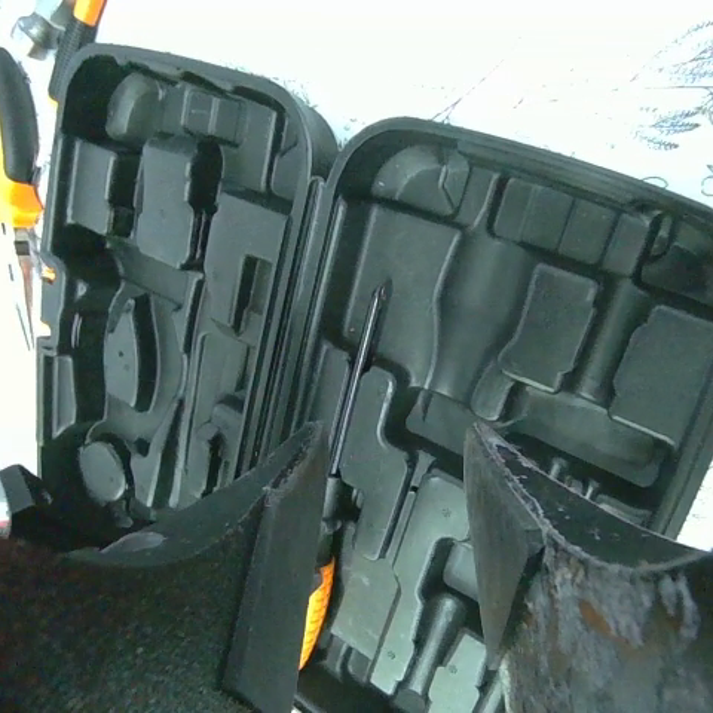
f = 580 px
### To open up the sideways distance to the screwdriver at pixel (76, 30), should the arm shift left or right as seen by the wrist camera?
right

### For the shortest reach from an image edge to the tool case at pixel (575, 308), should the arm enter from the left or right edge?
right

